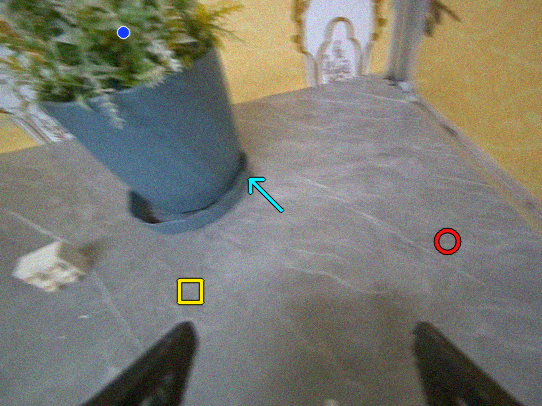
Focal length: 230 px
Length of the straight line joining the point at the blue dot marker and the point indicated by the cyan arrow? Somewhere around 0.17 meters.
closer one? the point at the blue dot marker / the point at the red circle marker The nearer one is the point at the blue dot marker.
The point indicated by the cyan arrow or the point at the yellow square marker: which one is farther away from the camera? The more distant is the point indicated by the cyan arrow.
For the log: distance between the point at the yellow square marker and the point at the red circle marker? They're about 0.22 meters apart.
